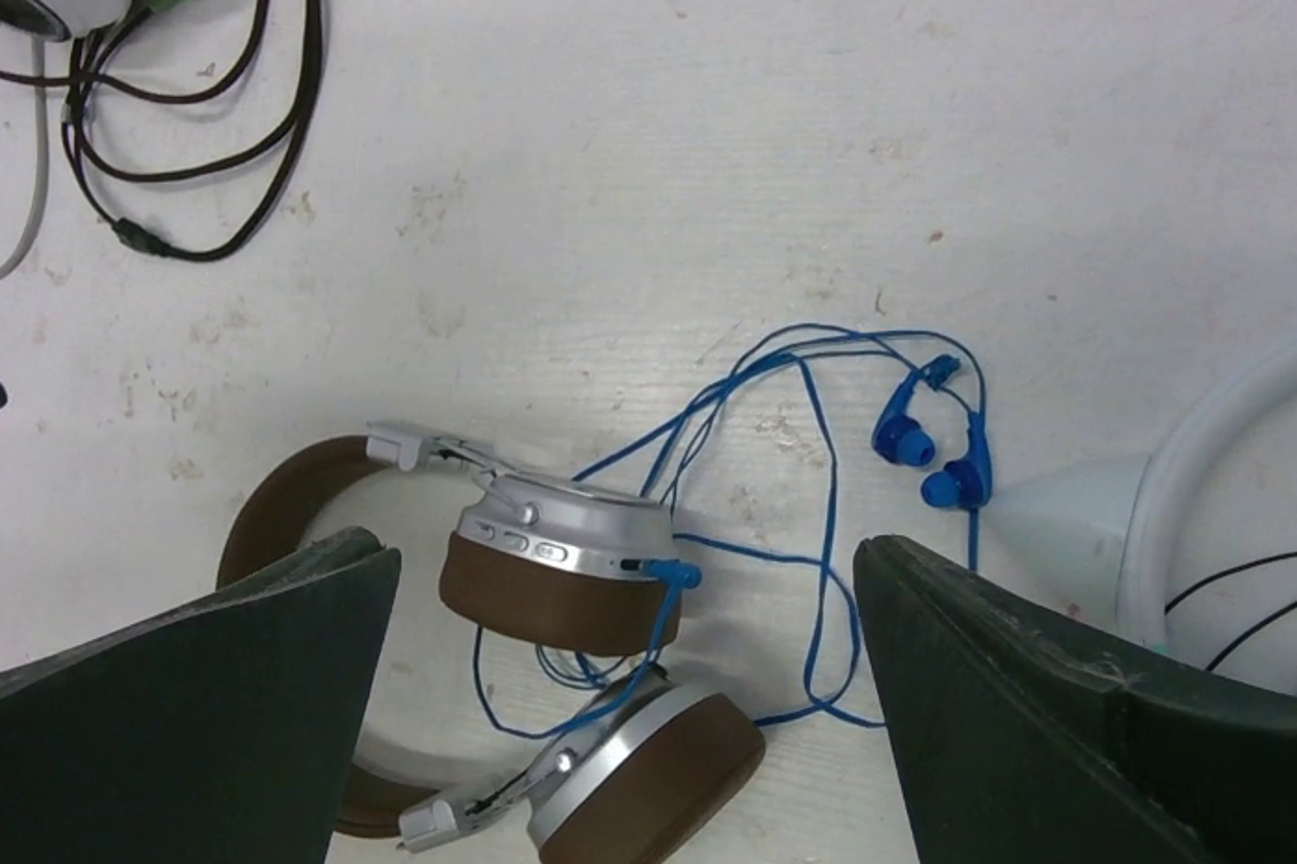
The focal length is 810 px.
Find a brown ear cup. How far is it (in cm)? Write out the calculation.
Position in the image: (679, 779)
Edge pixels: (617, 767), (686, 840)
Size in the image = sqrt((686 - 617)^2 + (840 - 767)^2) = 100 px
True size ≈ 2.8 cm
Depth = focal length * true size / size in the image = 810 * 2.8 / 100 = 22.7 cm
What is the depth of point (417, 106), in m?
0.35
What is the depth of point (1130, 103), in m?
0.26
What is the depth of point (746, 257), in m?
0.30
